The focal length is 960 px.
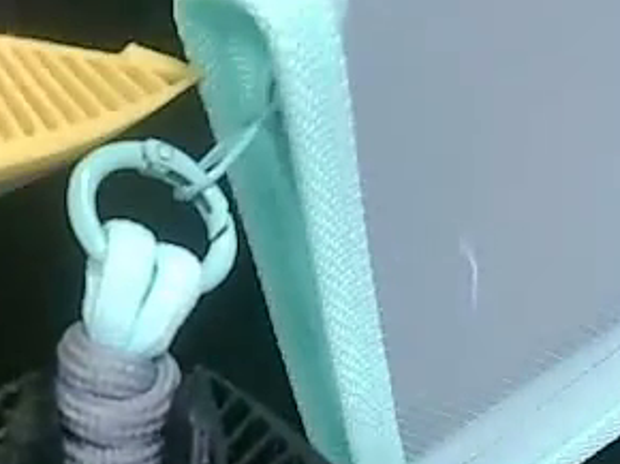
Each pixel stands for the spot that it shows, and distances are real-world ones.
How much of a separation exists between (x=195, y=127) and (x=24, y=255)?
0.156 feet

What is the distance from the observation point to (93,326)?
5.03 inches

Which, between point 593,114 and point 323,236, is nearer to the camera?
point 323,236

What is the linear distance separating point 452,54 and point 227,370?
0.09 metres

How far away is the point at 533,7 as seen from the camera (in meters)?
0.24

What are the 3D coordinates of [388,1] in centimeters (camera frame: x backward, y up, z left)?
(-22.8, 5.3, -1.7)

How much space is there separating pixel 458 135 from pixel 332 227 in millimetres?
79

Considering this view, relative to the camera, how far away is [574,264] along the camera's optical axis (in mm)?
240

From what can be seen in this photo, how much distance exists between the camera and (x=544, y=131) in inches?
9.39

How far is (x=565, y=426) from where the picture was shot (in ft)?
0.76

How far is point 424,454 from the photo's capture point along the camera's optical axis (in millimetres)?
228

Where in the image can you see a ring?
(144, 193)

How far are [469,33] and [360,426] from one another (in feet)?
0.33

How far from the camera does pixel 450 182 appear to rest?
23.2 cm

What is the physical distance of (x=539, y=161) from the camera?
23.8 centimetres

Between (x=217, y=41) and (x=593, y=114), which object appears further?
(x=593, y=114)

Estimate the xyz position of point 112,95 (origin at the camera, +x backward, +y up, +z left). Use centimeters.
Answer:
(-14.2, 2.0, 2.9)
